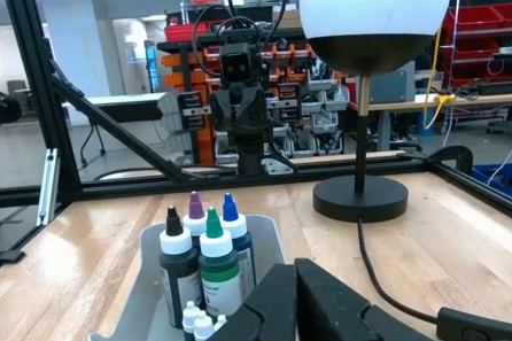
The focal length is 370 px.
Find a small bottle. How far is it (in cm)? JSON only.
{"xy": [218, 265], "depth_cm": 32.0}
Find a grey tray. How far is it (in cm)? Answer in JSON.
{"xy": [145, 331], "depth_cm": 34.1}
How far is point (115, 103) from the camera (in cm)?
345.1
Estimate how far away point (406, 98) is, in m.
2.17
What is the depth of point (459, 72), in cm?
354.1
